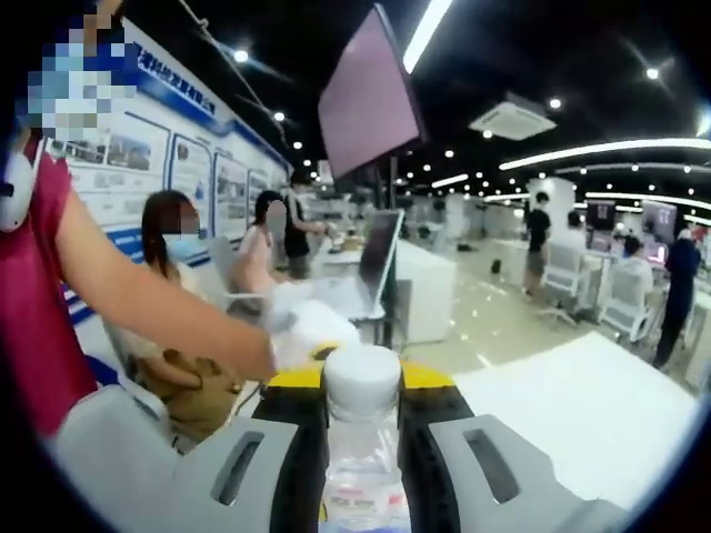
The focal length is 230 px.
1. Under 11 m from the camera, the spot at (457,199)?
yes
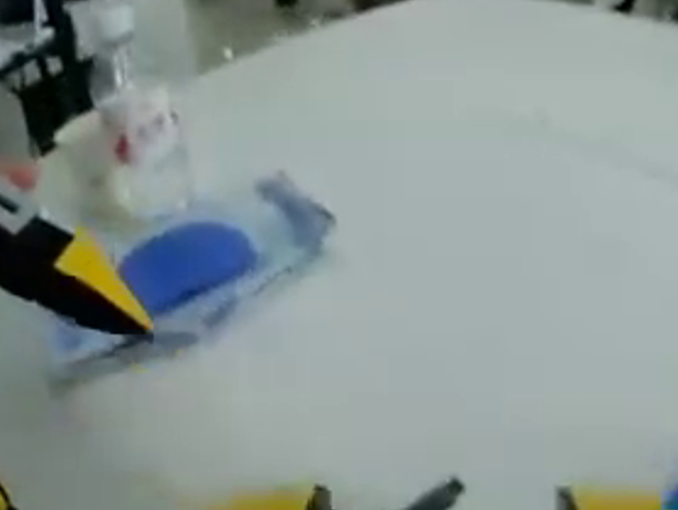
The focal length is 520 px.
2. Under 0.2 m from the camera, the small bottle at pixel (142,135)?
no
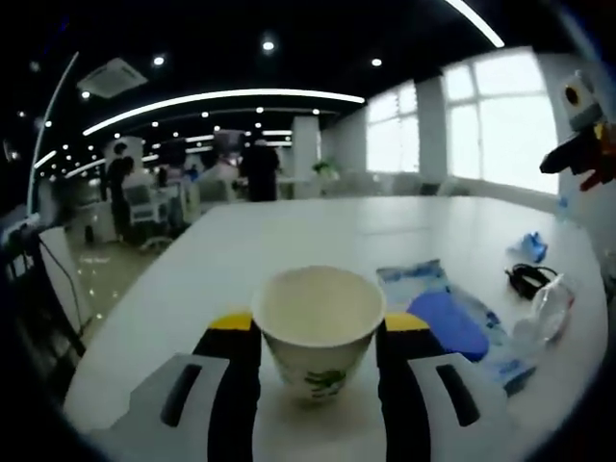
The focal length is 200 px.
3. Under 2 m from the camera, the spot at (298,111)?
no
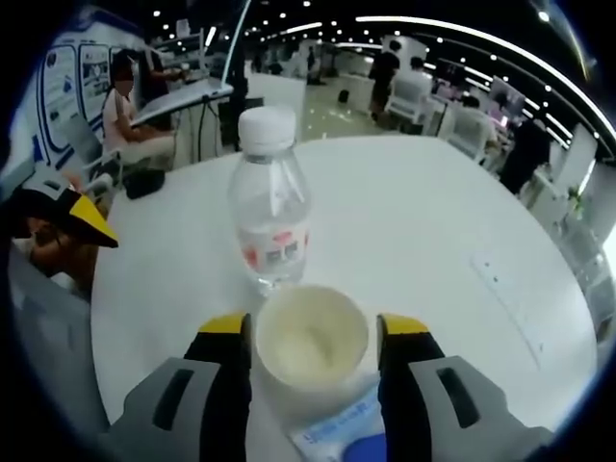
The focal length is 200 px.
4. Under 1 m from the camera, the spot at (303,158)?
yes
